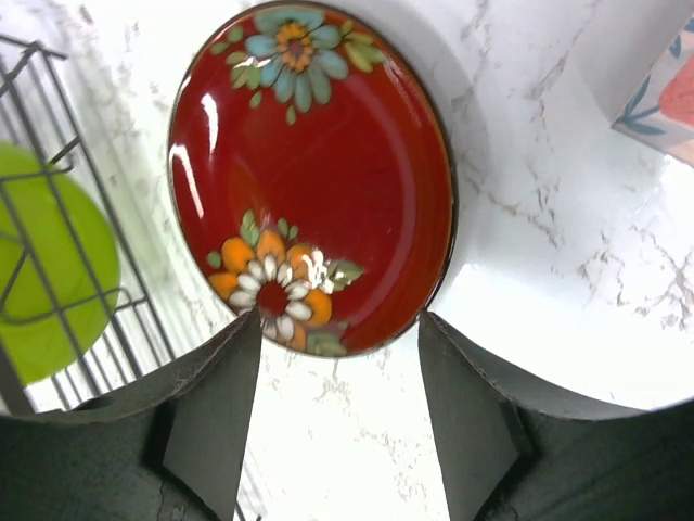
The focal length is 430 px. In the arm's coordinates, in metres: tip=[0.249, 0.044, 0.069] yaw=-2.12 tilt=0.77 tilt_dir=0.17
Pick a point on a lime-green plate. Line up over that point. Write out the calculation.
Lime-green plate: at (37, 344)
Going straight down, the gripper lands at: (393, 283)
Error right in the image ≈ -0.184 m
Error up in the image ≈ -0.050 m
Image right, in the arm's axes = (cos(yaw), sin(yaw)) = (cos(-2.12), sin(-2.12)) = (-0.522, -0.853)
Image up, in the arm's axes = (-sin(yaw), cos(yaw)) = (0.853, -0.522)
Move = error right × image right + error up × image up = -0.184 × (-0.522, -0.853) + (-0.050) × (0.853, -0.522) = (0.053, 0.183) m
Target = tip + move = (0.249, 0.044) + (0.053, 0.183) = (0.302, 0.227) m
Length of the move = √(0.053² + 0.183²) = 0.191 m
Lined up already (within 0.02 m)? 0.191 ≥ 0.02, so no
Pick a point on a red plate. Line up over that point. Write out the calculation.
Red plate: at (311, 179)
Going straight down, the gripper lands at: (393, 283)
Error right in the image ≈ -0.046 m
Error up in the image ≈ 0.041 m
Image right, in the arm's axes = (cos(yaw), sin(yaw)) = (cos(-2.12), sin(-2.12)) = (-0.522, -0.853)
Image up, in the arm's axes = (-sin(yaw), cos(yaw)) = (0.853, -0.522)
Move = error right × image right + error up × image up = -0.046 × (-0.522, -0.853) + 0.041 × (0.853, -0.522) = (0.059, 0.018) m
Target = tip + move = (0.249, 0.044) + (0.059, 0.018) = (0.308, 0.062) m
Length of the move = √(0.059² + 0.018²) = 0.062 m
Lined up already (within 0.02 m)? 0.062 ≥ 0.02, so no
